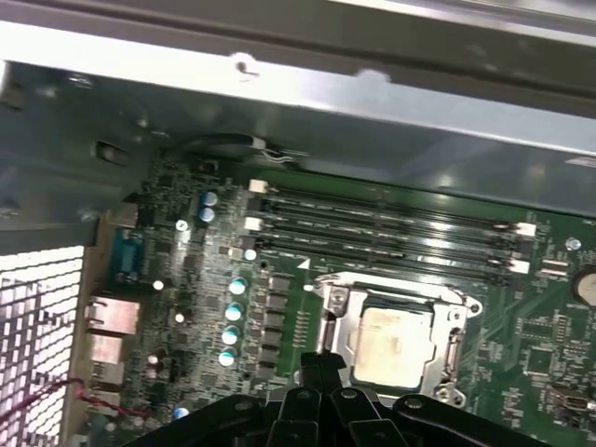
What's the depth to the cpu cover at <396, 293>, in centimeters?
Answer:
21.3 cm
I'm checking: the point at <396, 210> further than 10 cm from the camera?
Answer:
yes
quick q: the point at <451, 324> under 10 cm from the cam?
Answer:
no
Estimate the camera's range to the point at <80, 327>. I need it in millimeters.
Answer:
180 mm
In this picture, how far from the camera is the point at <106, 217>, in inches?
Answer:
7.4 in
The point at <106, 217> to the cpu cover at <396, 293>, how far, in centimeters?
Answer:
16.2 cm
